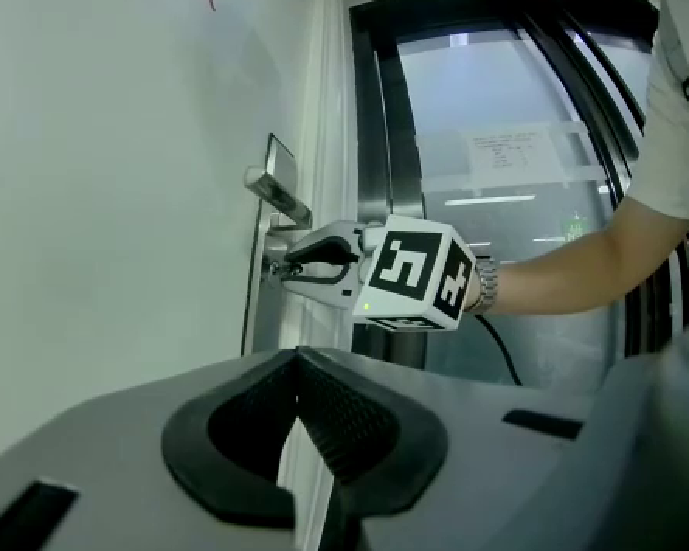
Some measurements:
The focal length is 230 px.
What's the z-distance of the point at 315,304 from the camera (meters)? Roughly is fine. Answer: ~0.38m
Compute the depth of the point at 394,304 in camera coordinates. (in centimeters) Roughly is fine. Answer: ~17cm
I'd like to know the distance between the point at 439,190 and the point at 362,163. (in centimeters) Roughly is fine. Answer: ~27cm
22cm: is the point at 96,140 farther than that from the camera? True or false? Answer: false
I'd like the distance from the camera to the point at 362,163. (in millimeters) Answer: ~756mm
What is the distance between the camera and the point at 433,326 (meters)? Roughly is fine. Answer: ~0.19m
